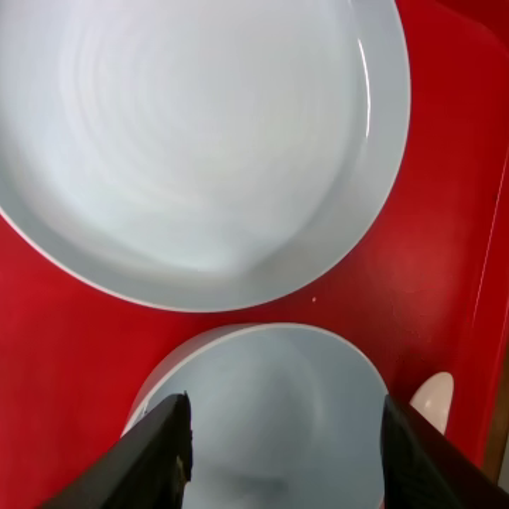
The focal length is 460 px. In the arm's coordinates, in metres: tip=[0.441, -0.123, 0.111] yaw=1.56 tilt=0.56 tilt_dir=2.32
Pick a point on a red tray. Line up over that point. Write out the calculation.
Red tray: pixel (0, 358)
Where the gripper would land: (177, 311)
Error right in the image: about -0.068 m
Error up in the image: about -0.013 m
Image right, in the arm's axes = (cos(yaw), sin(yaw)) = (cos(1.56), sin(1.56)) = (0.011, 1.000)
Image up, in the arm's axes = (-sin(yaw), cos(yaw)) = (-1.000, 0.011)
Move = error right * image right + error up * image up = -0.068 * (0.011, 1.000) + (-0.013) * (-1.000, 0.011) = (0.012, -0.068) m
Goal = tip + move = (0.441, -0.123) + (0.012, -0.068) = (0.453, -0.191) m
Distance to move = sqrt(0.012^2 + (-0.068)^2) = 0.069 m
Lined up before the move (within 0.02 m)? 0.069 >= 0.02, so no
